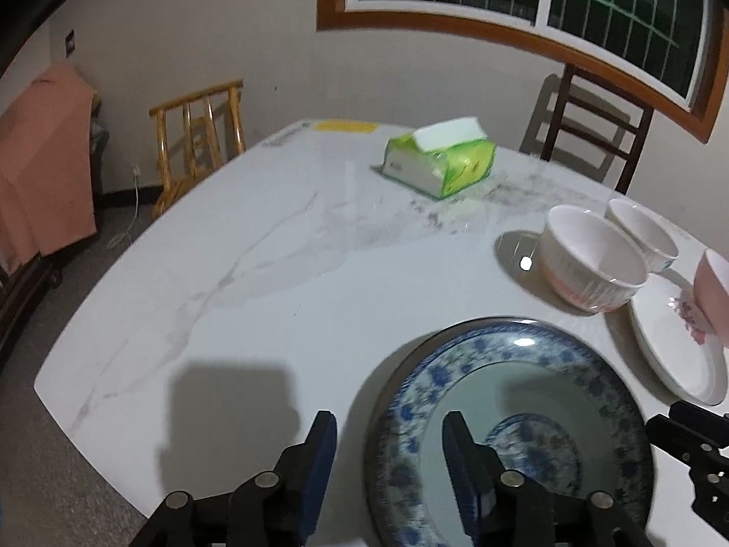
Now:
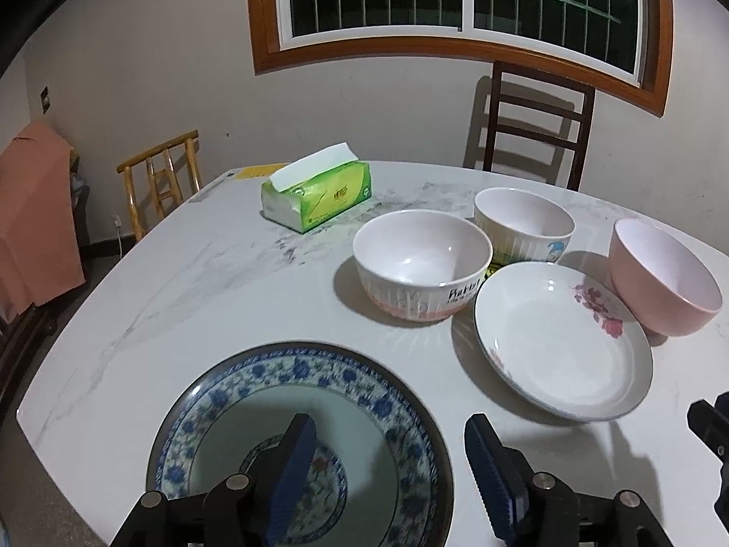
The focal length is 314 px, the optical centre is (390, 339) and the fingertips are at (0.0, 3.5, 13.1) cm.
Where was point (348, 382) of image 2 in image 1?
[566, 362]
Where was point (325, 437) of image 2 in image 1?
[554, 415]
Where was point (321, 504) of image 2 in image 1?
[564, 479]
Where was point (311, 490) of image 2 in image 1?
[553, 467]
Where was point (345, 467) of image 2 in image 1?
[576, 442]
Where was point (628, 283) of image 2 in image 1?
[713, 303]
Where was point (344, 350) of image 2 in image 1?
[563, 333]
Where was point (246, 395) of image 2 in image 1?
[469, 372]
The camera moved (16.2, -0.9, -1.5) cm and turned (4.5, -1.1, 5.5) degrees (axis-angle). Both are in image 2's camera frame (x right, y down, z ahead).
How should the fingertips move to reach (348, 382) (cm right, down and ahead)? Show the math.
In image 1: (566, 362)
Lens distortion: too large to triangulate
Estimated depth ≈ 21.3 cm
Right of the camera = (x - centre x) · depth / focal length = (348 - 390) · 21.3 / 314 = -2.8 cm
Down from the camera = (y - centre y) · depth / focal length = (382 - 339) · 21.3 / 314 = 2.9 cm
Offset = (right, down, depth) - fingertips = (-2.8, 2.9, 21.3) - (0.0, 3.5, 13.1) = (-2.8, -0.6, 8.2) cm
Between the fingers? no
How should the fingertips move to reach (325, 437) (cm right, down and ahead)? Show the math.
In image 1: (554, 415)
Lens distortion: too large to triangulate
Estimated depth ≈ 19.7 cm
Right of the camera ≈ -4.3 cm
Down from the camera ≈ 6.5 cm
Offset = (right, down, depth) - fingertips = (-4.3, 6.5, 19.7) - (0.0, 3.5, 13.1) = (-4.3, 3.0, 6.6) cm
Between the fingers? no
